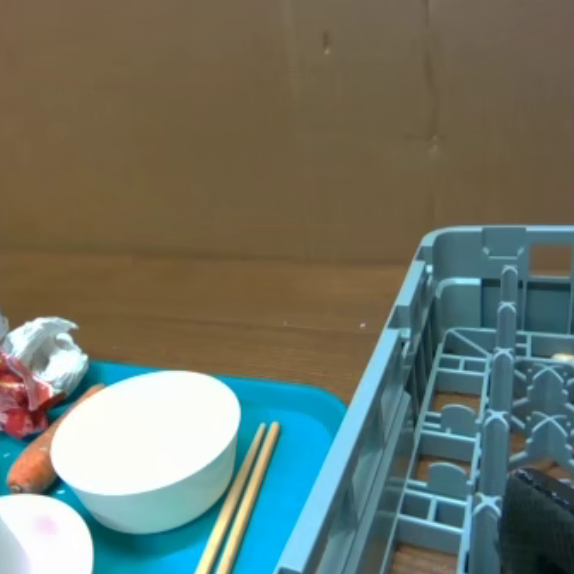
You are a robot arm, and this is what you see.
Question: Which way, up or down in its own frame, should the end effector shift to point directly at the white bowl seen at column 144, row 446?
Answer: Down

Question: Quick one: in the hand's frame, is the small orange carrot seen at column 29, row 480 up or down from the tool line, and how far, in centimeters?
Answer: 18.8 cm down

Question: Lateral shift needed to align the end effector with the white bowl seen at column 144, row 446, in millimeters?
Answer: 59 mm left

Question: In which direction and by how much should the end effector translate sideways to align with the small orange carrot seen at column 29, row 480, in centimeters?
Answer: 13.5 cm left

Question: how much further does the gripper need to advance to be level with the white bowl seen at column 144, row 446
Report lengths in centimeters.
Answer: 20.3 cm

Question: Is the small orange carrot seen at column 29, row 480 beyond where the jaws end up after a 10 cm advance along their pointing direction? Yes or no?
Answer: Yes

